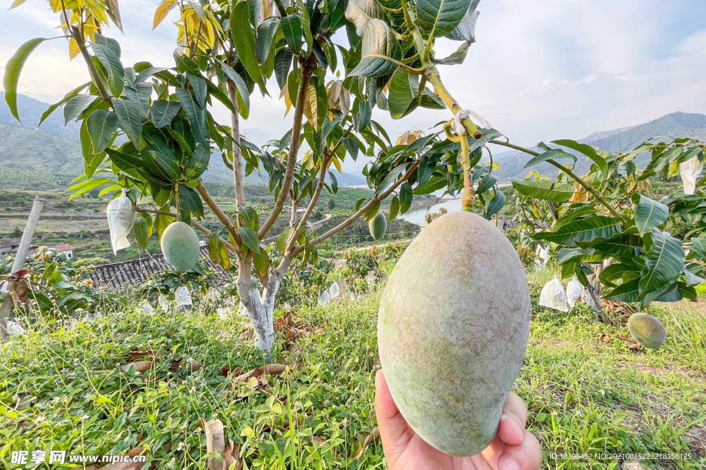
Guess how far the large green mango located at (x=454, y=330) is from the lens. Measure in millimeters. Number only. 228
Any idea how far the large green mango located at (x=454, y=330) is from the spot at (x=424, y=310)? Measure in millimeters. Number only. 21
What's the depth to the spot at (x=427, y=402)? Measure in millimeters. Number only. 235
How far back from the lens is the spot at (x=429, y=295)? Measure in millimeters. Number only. 236
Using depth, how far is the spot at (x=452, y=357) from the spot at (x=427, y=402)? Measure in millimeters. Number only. 35
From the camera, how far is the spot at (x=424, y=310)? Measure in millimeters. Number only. 234
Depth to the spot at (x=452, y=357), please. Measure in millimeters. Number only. 227
